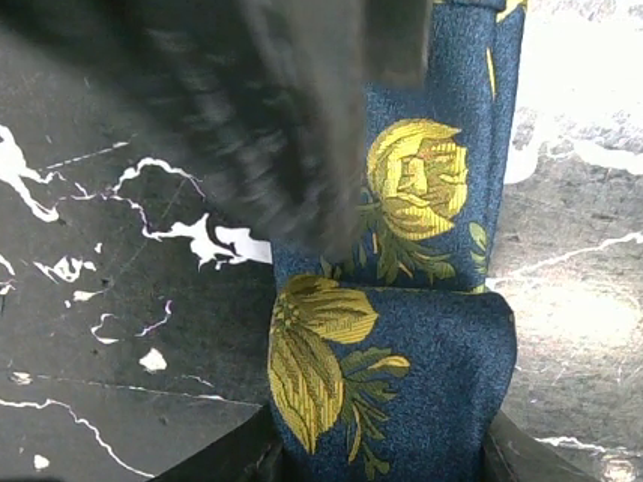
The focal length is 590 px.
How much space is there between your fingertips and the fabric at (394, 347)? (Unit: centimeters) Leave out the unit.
4.8
